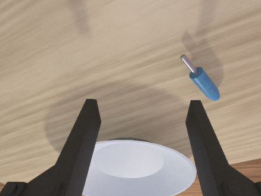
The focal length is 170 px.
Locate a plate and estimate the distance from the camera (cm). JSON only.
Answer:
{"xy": [136, 171], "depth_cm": 23.0}

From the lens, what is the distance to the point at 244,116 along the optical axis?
151 mm

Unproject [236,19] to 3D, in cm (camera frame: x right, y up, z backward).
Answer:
(6.5, 4.8, -9.3)

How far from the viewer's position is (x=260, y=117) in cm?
15.1

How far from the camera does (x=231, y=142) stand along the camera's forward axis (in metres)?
0.181

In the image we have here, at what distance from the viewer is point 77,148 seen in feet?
0.286

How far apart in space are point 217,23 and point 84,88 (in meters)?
0.109

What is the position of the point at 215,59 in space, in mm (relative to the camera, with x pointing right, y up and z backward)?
(61, 28, -113)

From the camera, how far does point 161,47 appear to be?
4.36 inches

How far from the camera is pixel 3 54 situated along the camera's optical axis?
0.410ft

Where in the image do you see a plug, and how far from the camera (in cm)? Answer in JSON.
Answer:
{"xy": [201, 80], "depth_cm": 11.4}

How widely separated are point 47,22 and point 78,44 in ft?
0.069

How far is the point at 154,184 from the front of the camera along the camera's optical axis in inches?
9.31

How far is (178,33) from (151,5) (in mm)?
25

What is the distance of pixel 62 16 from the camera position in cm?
10.3
